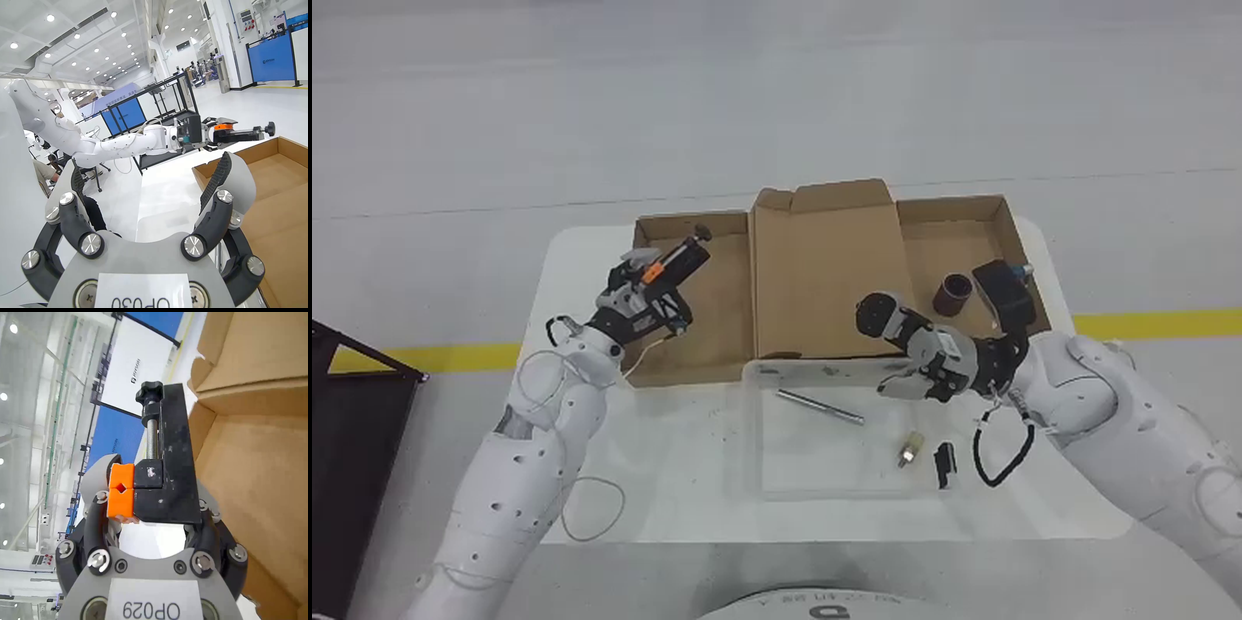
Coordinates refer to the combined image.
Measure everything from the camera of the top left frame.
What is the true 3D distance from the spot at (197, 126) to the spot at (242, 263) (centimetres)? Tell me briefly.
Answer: Between the spot at (197, 126) and the spot at (242, 263), the distance is 29.0 cm.
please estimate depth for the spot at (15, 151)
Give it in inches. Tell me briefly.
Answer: Looking through the camera, the spot at (15, 151) is about 10.5 in away.
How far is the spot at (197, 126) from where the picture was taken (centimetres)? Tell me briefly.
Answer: From the viewpoint of this photo, the spot at (197, 126) is 32.3 cm away.
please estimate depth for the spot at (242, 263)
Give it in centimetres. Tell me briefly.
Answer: The estimated depth of the spot at (242, 263) from the camera is 6.4 cm.
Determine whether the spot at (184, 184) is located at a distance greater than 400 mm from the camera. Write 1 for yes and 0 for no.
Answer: 1
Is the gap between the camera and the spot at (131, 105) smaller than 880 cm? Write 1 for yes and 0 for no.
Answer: 1
